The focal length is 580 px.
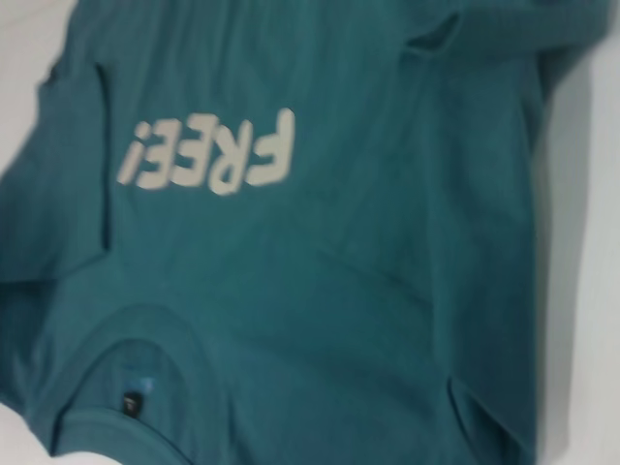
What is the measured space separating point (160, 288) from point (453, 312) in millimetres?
223

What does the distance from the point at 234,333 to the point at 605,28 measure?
247 millimetres

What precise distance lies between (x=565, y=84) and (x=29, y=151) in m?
0.492

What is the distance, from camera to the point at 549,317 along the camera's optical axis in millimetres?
248

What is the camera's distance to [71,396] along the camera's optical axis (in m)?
0.433

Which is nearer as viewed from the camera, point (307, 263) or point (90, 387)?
point (307, 263)

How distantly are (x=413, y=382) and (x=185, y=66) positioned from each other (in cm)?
30.5

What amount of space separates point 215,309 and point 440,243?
159 millimetres

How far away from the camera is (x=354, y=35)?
35.1 cm

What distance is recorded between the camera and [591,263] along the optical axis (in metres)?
0.243

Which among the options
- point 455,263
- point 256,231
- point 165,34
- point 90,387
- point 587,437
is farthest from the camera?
point 165,34

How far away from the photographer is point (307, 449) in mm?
297

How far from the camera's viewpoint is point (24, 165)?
569mm

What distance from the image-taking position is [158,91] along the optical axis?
0.469 metres

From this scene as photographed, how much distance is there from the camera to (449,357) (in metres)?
0.252

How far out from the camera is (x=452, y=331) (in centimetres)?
25.3

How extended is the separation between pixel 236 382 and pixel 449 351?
0.451ft

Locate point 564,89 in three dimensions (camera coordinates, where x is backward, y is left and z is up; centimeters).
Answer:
(-26.7, -11.2, 6.6)

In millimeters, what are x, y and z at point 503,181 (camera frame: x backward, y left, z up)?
(-265, -84, 24)

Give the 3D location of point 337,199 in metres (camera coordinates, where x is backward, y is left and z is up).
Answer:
(-0.326, -0.012, 0.020)

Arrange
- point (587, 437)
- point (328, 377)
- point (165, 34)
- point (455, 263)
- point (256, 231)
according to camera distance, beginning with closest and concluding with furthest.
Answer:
point (587, 437) → point (455, 263) → point (328, 377) → point (256, 231) → point (165, 34)

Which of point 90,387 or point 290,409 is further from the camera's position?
point 90,387
